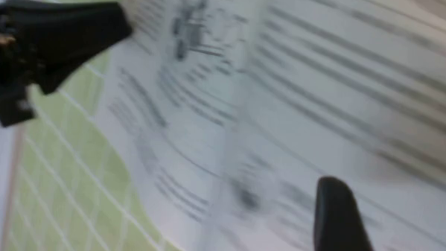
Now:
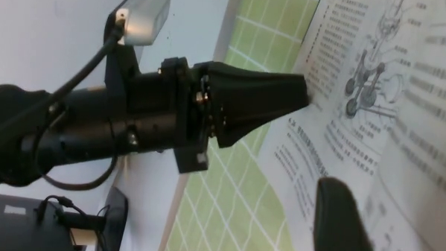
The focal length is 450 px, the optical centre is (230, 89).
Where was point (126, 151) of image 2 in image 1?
moved
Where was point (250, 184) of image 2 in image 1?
[90, 148]
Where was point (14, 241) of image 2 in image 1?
out of view
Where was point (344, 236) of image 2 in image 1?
on the gripper
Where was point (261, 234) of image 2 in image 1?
[109, 199]
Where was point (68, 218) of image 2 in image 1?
out of view
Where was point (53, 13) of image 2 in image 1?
out of view
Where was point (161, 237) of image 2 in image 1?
[3, 223]
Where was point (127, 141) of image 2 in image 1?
moved
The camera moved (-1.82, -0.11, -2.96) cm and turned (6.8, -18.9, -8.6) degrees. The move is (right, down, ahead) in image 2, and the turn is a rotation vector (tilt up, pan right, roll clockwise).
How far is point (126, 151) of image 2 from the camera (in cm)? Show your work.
In image 1: it moved, so can't triangulate
Depth ≈ 32.9 cm
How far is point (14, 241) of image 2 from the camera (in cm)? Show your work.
In image 1: out of view, so can't triangulate
Depth ≈ 79.9 cm
